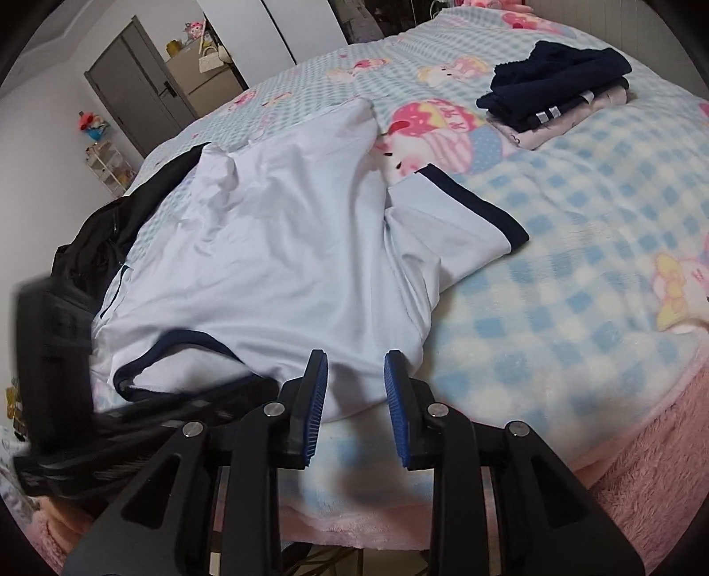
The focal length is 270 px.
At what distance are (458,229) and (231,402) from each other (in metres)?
0.166

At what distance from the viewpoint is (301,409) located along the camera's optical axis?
81mm

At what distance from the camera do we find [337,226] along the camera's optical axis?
17.8 centimetres

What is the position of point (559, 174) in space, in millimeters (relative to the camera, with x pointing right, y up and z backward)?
(168, 93, -159)

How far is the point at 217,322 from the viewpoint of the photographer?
0.182m

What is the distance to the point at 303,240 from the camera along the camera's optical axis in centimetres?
18.4

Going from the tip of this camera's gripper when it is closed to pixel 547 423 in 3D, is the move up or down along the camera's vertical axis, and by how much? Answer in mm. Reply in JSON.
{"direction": "down", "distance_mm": 24}

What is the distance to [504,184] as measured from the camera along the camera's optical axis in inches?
6.79

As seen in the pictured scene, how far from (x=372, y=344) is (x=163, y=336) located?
187mm

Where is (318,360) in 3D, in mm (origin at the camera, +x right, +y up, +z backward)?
(-13, -29, -109)

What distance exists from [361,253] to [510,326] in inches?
3.63

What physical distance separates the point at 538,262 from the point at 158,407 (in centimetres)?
26.2

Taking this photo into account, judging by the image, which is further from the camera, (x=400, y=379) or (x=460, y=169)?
(x=460, y=169)

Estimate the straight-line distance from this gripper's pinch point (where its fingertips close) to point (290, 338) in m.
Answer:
0.044

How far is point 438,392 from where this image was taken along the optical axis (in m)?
0.119

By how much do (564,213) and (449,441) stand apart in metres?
0.167

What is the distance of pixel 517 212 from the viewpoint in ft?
0.506

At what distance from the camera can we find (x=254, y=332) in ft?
0.536

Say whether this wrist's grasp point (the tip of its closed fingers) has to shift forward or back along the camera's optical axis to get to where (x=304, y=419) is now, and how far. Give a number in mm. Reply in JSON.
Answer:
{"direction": "back", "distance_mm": 54}

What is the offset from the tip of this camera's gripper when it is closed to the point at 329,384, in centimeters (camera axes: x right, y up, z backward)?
(-1.2, -1.1, -0.4)

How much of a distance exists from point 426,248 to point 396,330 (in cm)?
5.1

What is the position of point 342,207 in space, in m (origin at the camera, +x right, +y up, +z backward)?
(-0.006, 0.056, -0.183)

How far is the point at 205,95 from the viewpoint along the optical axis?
1.462 metres

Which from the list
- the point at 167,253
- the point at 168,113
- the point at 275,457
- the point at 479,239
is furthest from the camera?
the point at 168,113

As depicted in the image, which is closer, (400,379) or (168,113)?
(400,379)

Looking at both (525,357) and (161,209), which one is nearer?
(525,357)

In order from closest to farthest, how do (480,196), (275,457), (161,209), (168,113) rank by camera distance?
(275,457) < (480,196) < (161,209) < (168,113)
